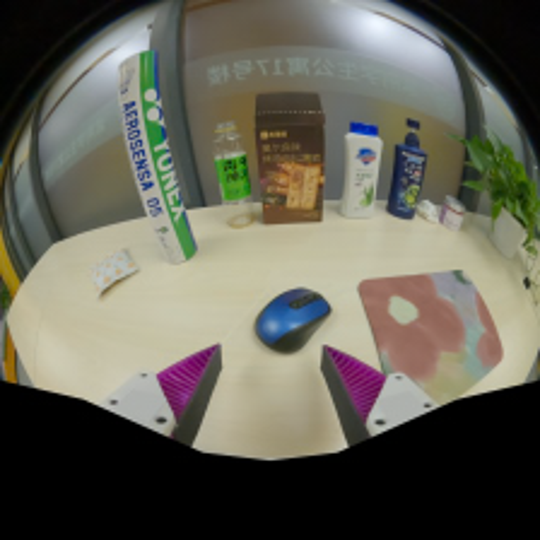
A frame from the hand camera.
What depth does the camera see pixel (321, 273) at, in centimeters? 30.6 cm
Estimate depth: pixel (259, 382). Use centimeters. 19.7 cm
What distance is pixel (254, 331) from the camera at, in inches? 9.6 in
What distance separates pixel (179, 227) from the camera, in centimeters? 31.8 cm
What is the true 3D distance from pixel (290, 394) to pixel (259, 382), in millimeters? 35 mm
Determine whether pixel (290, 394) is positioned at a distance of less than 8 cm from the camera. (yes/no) no
